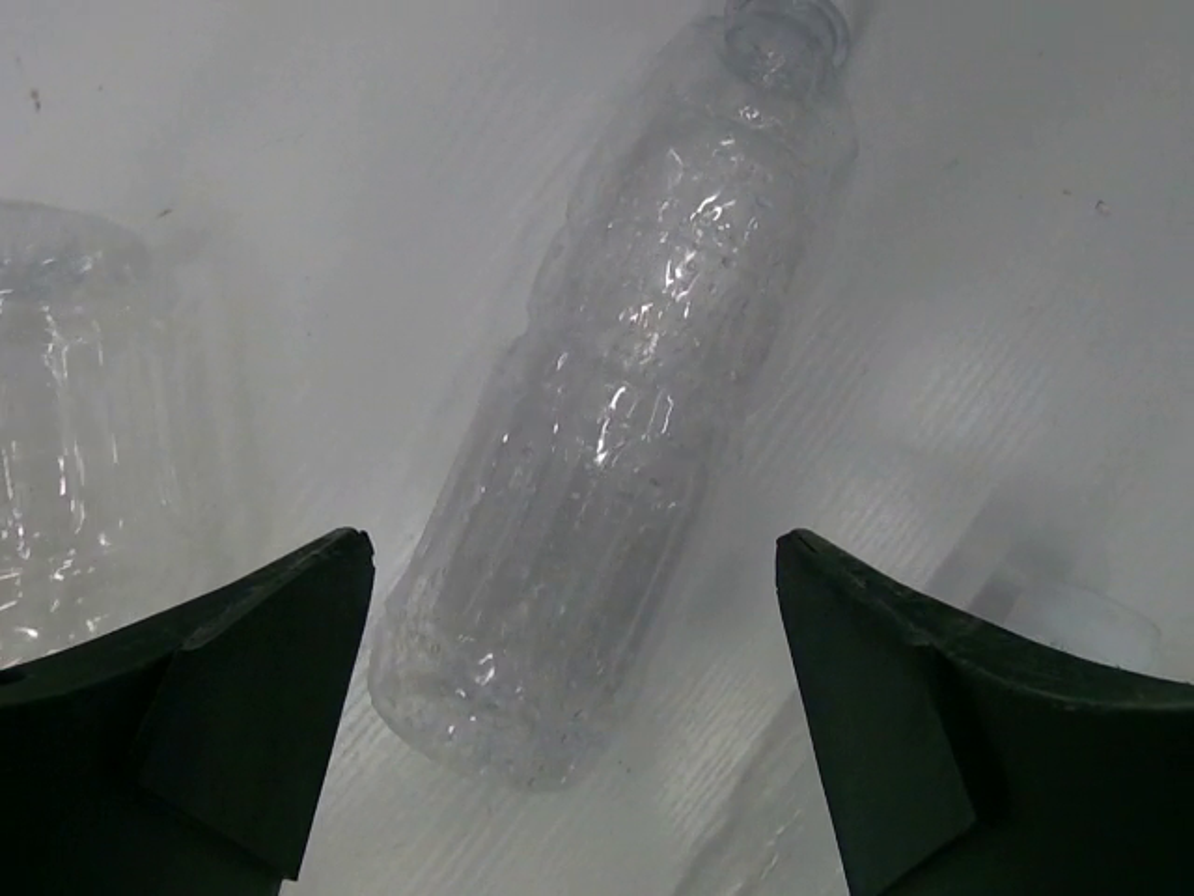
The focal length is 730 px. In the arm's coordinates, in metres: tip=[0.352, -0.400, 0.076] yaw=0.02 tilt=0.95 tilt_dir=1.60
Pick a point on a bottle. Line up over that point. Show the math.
Bottle: at (519, 611)
Going straight down, the gripper lands at: (585, 528)
Gap right in the picture ≈ -0.018 m
Gap up in the picture ≈ -0.023 m
Picture right, in the arm's axes = (cos(yaw), sin(yaw)) = (cos(0.02), sin(0.02)) = (1.000, 0.020)
Picture up, in the arm's axes = (-sin(yaw), cos(yaw)) = (-0.020, 1.000)
Move = gap right × picture right + gap up × picture up = -0.018 × (1.000, 0.020) + (-0.023) × (-0.020, 1.000) = (-0.018, -0.023) m
Target = tip + move = (0.352, -0.400) + (-0.018, -0.023) = (0.334, -0.423) m
Length of the move = √((-0.018)² + (-0.023)²) = 0.029 m
Already lined up (within 0.02 m)? 0.029 ≥ 0.02, so no
